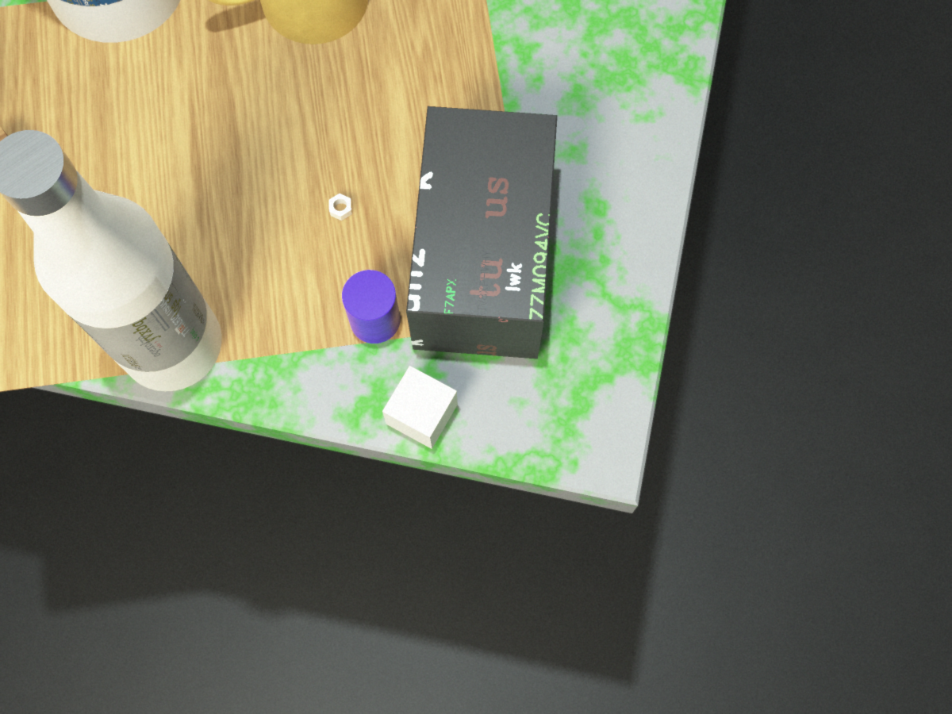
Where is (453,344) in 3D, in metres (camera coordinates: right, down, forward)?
(-0.013, -0.007, 0.672)

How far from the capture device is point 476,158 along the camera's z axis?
649 millimetres

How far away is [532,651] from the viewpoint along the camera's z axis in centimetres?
126.2

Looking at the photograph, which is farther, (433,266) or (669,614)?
(669,614)

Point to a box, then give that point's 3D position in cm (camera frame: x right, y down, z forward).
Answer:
(481, 232), at (0.3, -6.7, 63.6)

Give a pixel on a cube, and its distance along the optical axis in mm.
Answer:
[420,407], 648 mm

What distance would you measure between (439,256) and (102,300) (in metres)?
0.18

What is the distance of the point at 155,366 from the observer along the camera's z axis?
636 mm

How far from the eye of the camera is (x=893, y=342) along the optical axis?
1.36 m

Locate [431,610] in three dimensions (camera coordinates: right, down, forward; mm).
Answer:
(-47, 273, 1275)

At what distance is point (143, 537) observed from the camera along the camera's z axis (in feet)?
4.26

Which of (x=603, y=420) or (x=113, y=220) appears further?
(x=603, y=420)

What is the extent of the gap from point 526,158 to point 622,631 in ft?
2.46

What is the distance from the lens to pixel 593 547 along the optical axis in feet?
4.25

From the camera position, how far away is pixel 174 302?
592mm

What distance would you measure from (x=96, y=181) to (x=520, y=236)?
0.27 meters

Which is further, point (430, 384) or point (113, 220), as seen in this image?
point (430, 384)

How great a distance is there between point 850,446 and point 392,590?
1.758ft

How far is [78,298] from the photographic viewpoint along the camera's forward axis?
0.54 m
